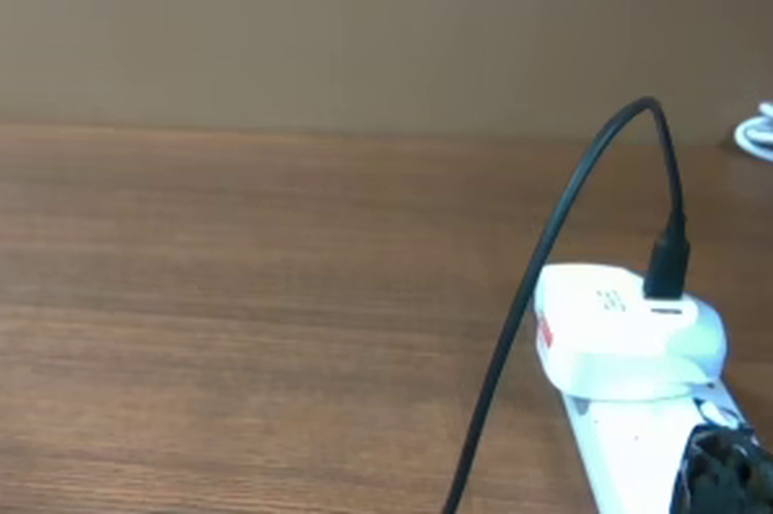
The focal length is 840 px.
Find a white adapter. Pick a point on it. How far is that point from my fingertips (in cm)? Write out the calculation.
Where the fingertips would meet: pixel (270, 462), depth ≈ 9.5 cm
White adapter: pixel (629, 346), depth ≈ 33.0 cm
Ahead = object depth - fingertip depth = 33.0 - 9.5 = 23.5 cm
Right of the fingertips ≈ 14.1 cm
Down from the fingertips ≈ 4.1 cm
Distance = √(ahead² + right² + down²) = √(23.5² + 14.1² + 4.1²) = 27.7 cm
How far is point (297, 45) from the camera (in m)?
0.619
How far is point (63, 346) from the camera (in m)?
0.407
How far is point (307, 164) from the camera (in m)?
0.594
